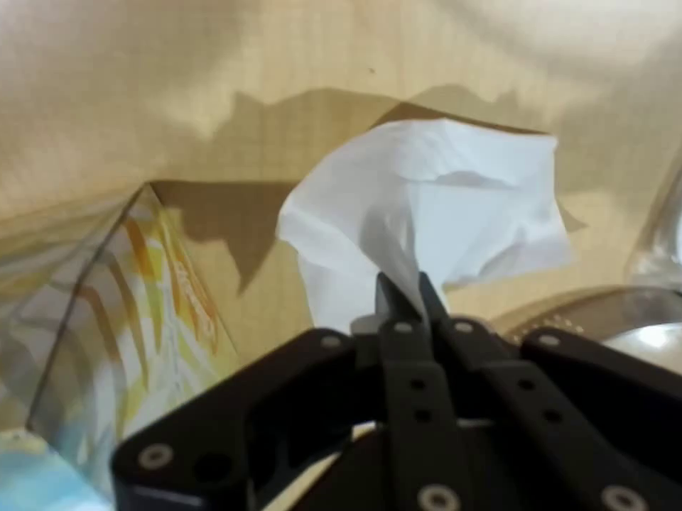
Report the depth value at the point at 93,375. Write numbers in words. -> fifteen centimetres
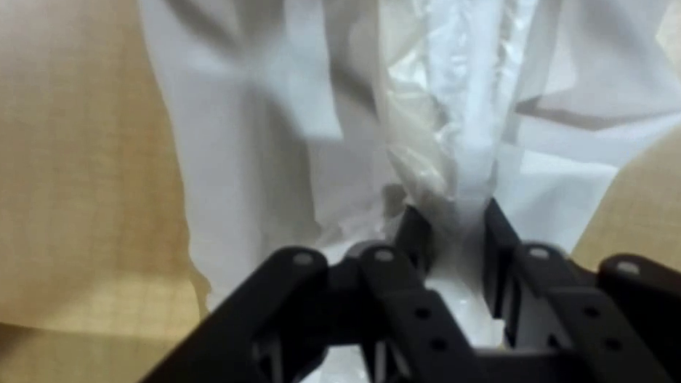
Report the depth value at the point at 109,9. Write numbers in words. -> fifteen centimetres
